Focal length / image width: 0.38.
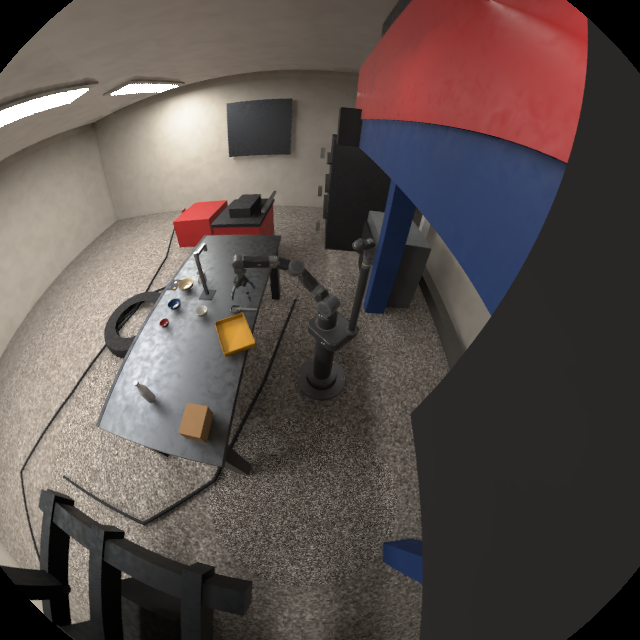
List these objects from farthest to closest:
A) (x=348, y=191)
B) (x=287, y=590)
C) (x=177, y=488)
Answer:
(x=348, y=191)
(x=177, y=488)
(x=287, y=590)

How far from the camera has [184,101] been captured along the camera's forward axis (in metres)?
3.24

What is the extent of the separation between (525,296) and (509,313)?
0.01 meters

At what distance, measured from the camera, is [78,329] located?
8.027 ft

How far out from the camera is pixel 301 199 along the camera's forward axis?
5286 mm

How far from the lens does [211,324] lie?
1638mm

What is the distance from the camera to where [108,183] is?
4345 millimetres

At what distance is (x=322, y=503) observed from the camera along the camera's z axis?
1.55 metres

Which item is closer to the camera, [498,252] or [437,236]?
[498,252]

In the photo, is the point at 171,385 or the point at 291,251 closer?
the point at 171,385

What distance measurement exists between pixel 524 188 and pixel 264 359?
2494 millimetres

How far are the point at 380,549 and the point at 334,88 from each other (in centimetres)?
678.7

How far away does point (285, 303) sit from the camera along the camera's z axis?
3056 millimetres

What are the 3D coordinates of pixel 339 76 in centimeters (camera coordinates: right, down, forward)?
(38.9, -486.2, 311.0)

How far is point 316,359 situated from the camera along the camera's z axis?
2005 mm

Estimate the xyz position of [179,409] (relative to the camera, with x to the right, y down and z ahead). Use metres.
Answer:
(-0.813, 0.518, 1.183)

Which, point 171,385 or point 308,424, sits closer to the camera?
point 171,385

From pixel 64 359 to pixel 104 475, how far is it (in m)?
1.98

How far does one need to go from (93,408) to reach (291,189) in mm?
5566

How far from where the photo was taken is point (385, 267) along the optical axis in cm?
250.9

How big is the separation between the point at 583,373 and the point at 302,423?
2.20 metres

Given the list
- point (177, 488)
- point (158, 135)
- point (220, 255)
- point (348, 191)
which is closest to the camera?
point (177, 488)

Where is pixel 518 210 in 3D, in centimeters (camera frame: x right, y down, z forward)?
(22.0, -12.1, 18.7)
